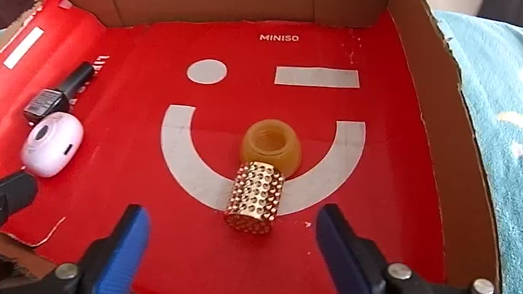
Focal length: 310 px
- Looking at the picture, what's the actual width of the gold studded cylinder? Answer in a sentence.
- A gripper closing on the gold studded cylinder needs an opening of about 0.024 m.
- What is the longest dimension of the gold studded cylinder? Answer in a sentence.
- The maximum extent of the gold studded cylinder is roughly 0.037 m.
